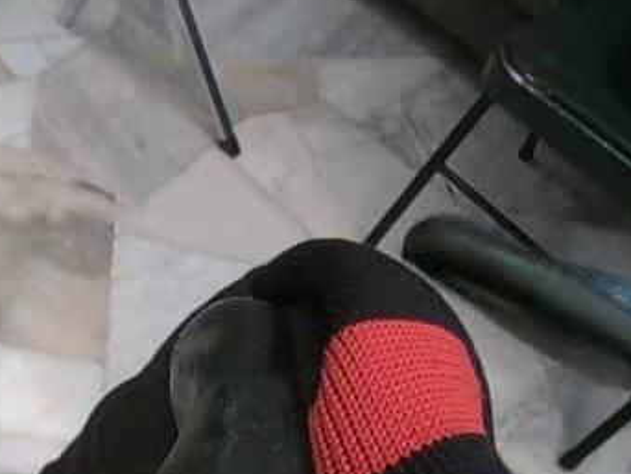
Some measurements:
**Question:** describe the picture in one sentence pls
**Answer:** A downward view of black fabric with a ribbed red section in front of dark rounded gripper-like parts, with dark metal furniture legs standing on a pale marble-patterned floor.

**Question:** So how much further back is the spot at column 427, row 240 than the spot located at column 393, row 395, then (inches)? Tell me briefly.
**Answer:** Around 4.1in deeper.

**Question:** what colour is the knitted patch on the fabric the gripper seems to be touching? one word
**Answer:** Red

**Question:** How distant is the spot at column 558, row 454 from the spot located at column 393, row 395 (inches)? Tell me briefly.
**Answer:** My estimate is 40.5in.

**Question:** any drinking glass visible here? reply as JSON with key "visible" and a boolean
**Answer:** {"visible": false}

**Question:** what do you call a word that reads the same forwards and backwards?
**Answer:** A palindrome

